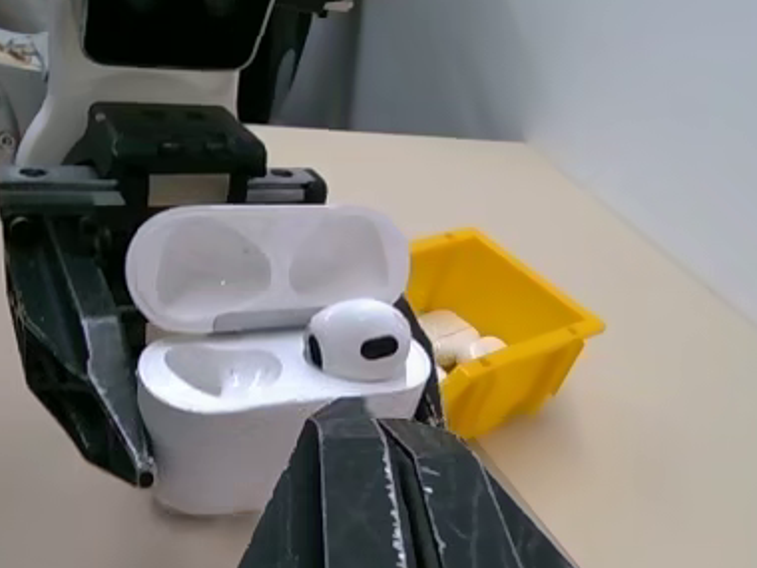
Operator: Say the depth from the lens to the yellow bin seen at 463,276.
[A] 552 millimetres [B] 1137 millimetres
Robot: [A]
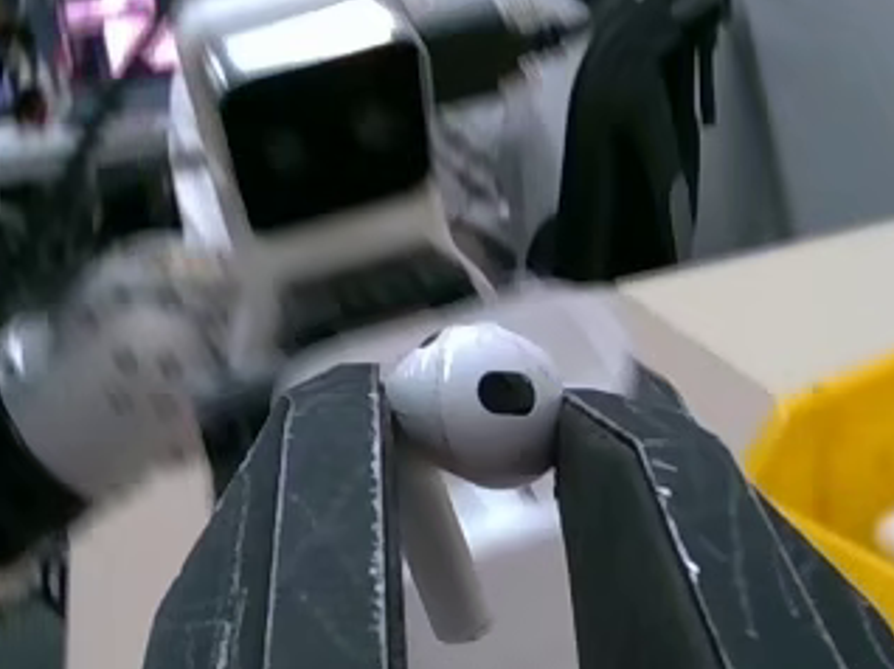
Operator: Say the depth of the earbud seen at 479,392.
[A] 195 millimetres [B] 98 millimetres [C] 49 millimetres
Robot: [B]
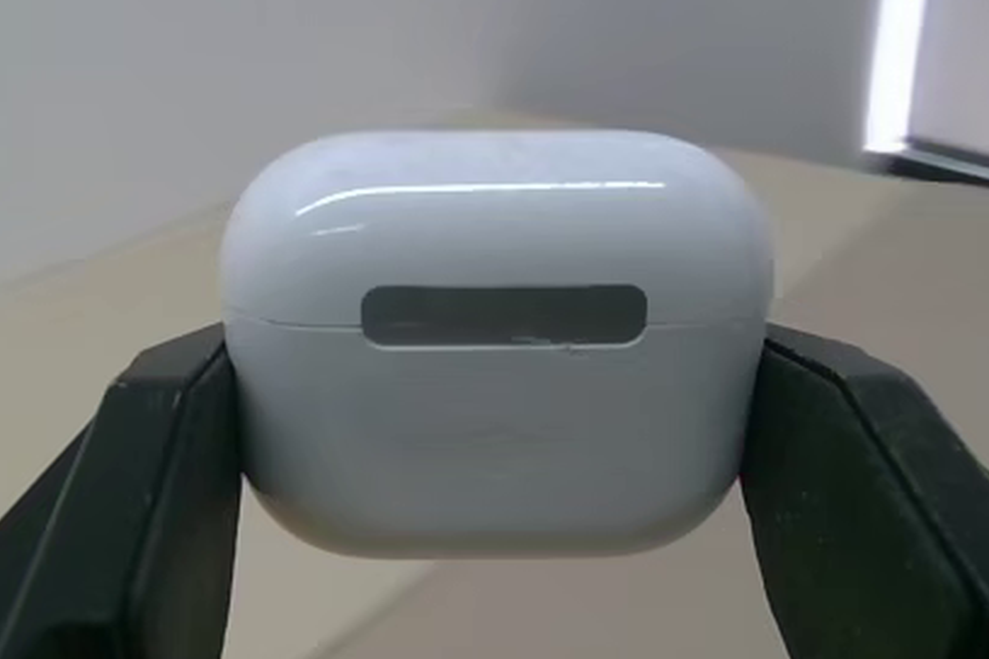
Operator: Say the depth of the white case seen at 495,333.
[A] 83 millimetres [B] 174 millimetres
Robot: [A]
